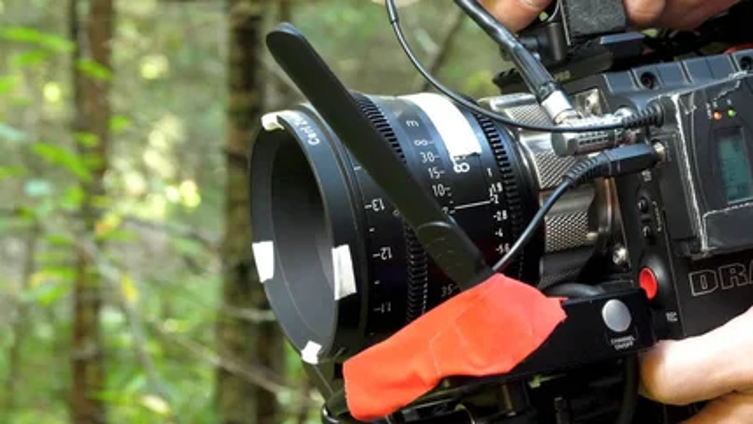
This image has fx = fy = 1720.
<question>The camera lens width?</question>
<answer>Approx. 125 mm</answer>
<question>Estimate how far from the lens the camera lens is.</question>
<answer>Approx. 722 mm</answer>
